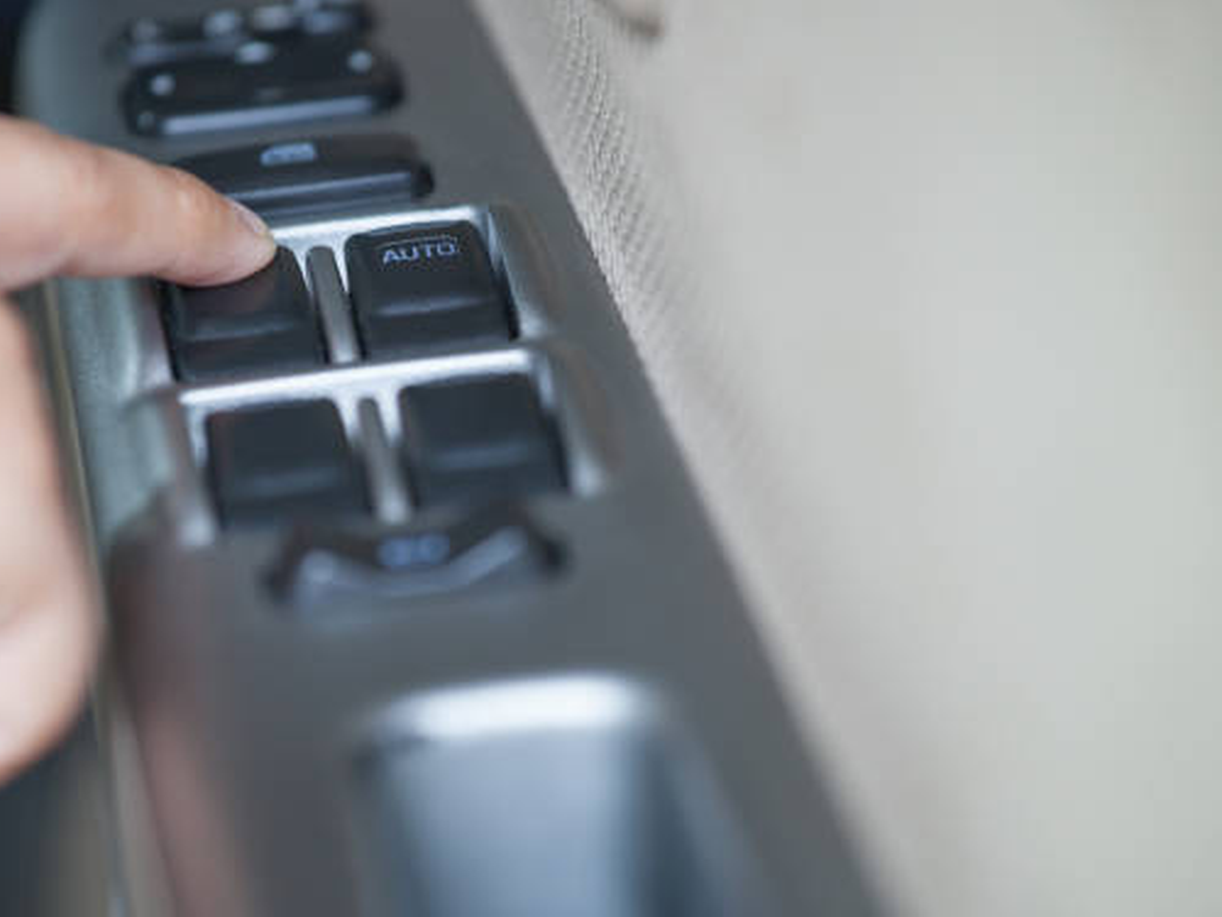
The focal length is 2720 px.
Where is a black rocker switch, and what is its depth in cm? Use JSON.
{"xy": [262, 86], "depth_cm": 42.3}
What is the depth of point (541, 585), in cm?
33.3
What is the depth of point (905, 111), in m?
0.31
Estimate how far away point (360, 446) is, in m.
0.35
